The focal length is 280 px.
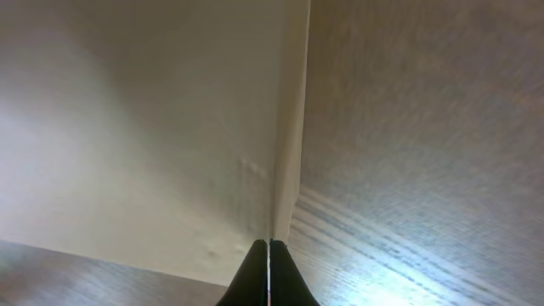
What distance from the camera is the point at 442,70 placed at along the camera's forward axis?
6.57 inches

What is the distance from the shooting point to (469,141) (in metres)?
0.172

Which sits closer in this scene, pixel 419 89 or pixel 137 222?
pixel 419 89

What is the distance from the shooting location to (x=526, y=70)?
0.518 ft

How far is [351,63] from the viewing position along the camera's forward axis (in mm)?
177

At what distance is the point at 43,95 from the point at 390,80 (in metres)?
0.272

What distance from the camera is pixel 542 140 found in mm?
164

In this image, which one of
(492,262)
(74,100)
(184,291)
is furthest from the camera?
(184,291)

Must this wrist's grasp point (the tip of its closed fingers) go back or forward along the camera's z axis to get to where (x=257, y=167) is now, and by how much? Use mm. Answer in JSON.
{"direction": "forward", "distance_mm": 110}

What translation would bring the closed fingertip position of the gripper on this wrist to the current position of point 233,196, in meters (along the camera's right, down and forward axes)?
(-0.028, 0.000, 0.120)

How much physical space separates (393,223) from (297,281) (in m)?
0.156

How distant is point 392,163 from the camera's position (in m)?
0.186

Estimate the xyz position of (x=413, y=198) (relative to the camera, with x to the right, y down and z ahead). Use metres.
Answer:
(0.099, 0.032, 0.188)

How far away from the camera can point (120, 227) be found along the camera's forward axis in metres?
0.247

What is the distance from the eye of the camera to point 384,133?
183 millimetres

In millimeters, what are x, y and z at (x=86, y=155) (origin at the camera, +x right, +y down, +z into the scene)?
(-159, 2, 237)

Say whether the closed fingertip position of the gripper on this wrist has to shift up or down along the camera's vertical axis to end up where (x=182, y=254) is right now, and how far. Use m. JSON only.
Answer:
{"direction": "down", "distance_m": 0.054}

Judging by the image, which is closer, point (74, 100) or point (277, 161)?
point (277, 161)

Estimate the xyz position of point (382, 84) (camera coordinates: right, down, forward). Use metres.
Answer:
(0.072, -0.043, 0.176)

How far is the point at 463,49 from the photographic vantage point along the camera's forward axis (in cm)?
16.2

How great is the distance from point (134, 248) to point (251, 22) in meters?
0.217

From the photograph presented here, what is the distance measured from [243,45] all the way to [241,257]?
163mm

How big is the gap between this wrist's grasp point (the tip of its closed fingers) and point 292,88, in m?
0.123

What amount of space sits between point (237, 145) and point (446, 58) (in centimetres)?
14.6

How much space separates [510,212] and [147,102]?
10.42 inches

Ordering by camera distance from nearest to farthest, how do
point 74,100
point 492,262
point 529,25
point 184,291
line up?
1. point 529,25
2. point 492,262
3. point 74,100
4. point 184,291

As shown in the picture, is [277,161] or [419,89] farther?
[277,161]
